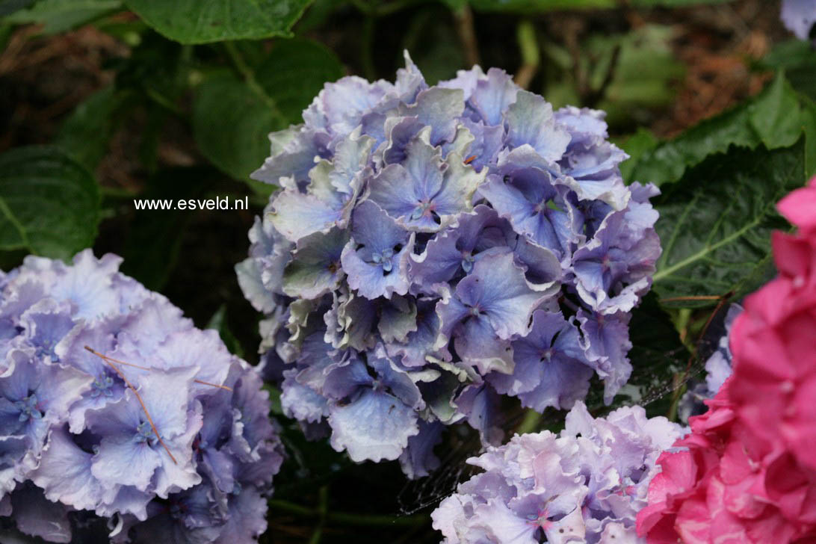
What's the camera's distance to the thin brown twig at (x=146, y=368) (centimetres)? Tell me briefly. The camera is separated from the thin brown twig at (x=146, y=368) by 50.8 centimeters.
What gripper opening do I need for the blue petal at (x=372, y=427) (centimetres)? Tell me briefly. In reality, the blue petal at (x=372, y=427) is 3.0 centimeters wide.
